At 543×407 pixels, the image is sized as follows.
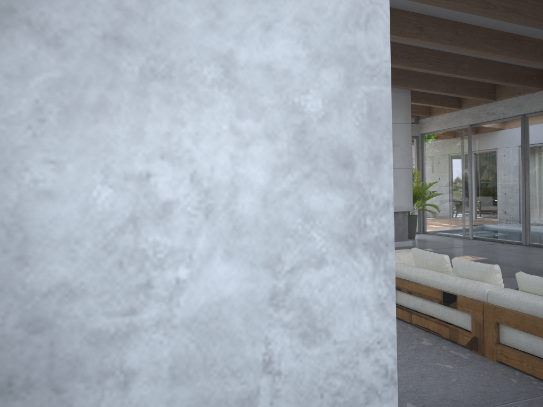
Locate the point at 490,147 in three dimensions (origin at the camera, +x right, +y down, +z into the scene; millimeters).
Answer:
(4982, -1283, 10685)

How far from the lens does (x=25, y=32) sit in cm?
50

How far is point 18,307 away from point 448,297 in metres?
3.93

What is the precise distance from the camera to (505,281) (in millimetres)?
6329

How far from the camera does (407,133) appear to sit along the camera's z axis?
1026 cm

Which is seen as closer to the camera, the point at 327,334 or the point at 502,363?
the point at 327,334

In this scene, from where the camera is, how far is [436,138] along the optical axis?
12285 mm

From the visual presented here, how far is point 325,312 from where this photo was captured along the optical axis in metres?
0.63

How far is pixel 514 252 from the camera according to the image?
894cm

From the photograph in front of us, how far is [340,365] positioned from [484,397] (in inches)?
109

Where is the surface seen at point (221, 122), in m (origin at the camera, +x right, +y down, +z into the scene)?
(-0.06, -0.10, 0.57)

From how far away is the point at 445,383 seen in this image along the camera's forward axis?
3.14 meters

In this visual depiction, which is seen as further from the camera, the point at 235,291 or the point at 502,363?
the point at 502,363

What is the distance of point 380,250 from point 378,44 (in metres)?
0.28

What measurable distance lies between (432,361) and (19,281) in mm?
3565

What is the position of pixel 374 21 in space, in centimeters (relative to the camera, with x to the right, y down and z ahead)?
(14, -25, 64)

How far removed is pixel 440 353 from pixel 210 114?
3.67 m

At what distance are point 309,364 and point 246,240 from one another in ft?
0.61

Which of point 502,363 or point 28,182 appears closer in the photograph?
point 28,182

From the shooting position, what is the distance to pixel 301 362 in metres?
0.62

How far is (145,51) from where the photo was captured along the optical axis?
1.78 feet

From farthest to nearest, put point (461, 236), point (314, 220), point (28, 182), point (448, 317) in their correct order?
1. point (461, 236)
2. point (448, 317)
3. point (314, 220)
4. point (28, 182)

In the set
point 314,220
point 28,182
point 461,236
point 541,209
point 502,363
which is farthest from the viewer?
point 461,236
